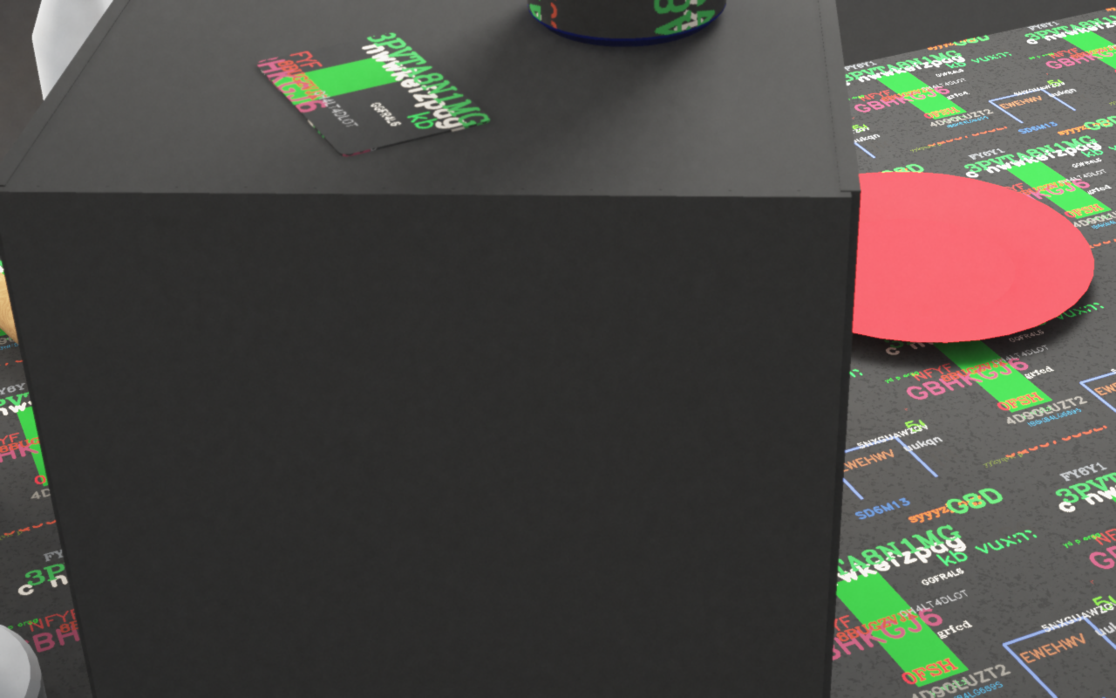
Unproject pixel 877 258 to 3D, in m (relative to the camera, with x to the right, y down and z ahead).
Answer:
(0.199, -0.056, 1.205)

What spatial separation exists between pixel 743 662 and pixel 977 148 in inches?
28.60

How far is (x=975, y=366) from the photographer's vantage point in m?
1.105

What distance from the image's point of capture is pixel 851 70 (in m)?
1.455

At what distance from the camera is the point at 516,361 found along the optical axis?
0.633m

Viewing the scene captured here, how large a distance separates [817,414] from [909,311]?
1.745 ft

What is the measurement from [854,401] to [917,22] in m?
2.167

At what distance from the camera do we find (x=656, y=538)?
668 millimetres

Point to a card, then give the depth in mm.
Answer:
[371, 94], 664 mm

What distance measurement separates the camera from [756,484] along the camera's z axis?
652mm

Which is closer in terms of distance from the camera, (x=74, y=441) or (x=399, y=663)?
(x=74, y=441)

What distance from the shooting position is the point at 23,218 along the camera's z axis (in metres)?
0.617

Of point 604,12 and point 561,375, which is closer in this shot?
point 561,375

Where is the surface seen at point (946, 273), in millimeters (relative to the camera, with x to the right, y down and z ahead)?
(239, -46, 1187)

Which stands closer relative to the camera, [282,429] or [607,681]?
[282,429]

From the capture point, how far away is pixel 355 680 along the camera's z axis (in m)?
0.712

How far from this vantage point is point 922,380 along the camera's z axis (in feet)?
3.589

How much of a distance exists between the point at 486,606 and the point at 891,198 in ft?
2.125
